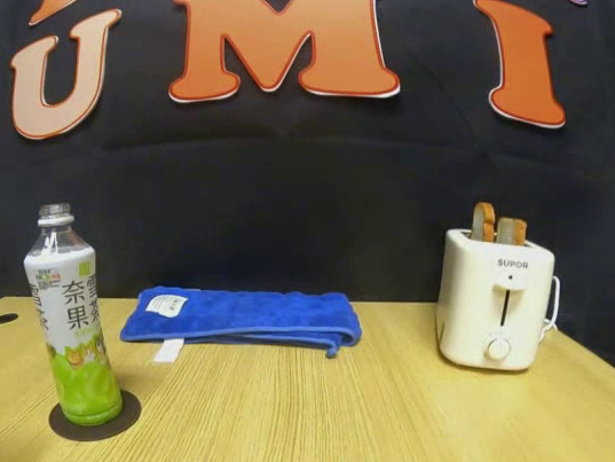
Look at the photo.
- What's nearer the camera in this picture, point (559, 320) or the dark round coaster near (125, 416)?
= dark round coaster near (125, 416)
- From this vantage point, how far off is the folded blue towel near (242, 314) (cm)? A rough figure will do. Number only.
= 50
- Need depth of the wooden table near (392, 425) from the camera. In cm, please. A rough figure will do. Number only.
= 27
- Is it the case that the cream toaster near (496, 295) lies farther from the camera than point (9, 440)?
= yes
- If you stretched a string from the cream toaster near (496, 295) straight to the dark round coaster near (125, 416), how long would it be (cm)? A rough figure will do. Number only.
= 41
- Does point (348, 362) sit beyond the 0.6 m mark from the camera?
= no
